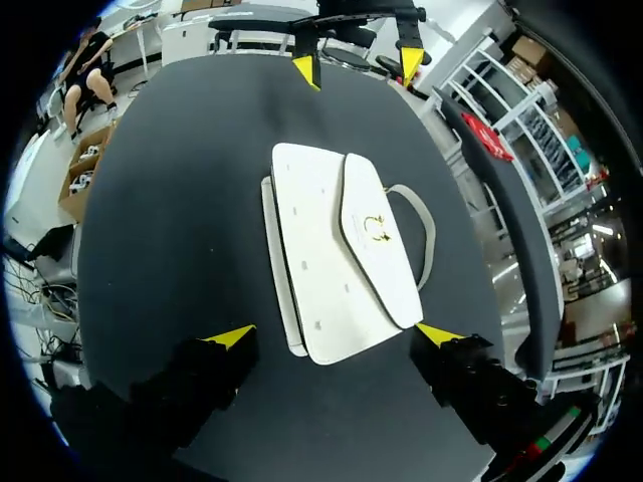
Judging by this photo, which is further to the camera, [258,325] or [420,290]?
[420,290]

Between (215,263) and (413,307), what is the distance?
19.6 centimetres

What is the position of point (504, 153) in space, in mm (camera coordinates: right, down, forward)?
(1044, -586, 880)

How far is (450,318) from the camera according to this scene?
0.281m

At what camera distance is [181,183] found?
19.1 centimetres

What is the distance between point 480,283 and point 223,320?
431 mm

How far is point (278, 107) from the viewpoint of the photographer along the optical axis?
0.952ft

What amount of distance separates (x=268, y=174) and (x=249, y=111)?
13.7 cm

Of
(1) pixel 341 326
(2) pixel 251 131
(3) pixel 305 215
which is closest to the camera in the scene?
(1) pixel 341 326

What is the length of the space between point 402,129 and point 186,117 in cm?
43.7

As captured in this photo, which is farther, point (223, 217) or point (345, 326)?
point (223, 217)

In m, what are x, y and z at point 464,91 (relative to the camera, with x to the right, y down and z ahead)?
(1.901, -2.281, 1.994)

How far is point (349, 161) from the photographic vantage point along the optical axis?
0.698 feet

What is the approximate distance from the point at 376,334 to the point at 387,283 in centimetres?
4.6

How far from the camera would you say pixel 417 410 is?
0.686ft

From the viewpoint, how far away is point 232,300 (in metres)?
0.179

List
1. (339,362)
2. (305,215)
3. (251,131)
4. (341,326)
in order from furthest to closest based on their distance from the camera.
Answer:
(251,131), (339,362), (305,215), (341,326)

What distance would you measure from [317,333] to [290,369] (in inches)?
2.84

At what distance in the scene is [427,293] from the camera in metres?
0.276

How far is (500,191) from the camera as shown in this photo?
676mm

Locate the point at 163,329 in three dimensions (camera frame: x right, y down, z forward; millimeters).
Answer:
(-158, 75, 140)

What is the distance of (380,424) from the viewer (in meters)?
0.186

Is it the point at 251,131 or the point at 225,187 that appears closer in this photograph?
the point at 225,187
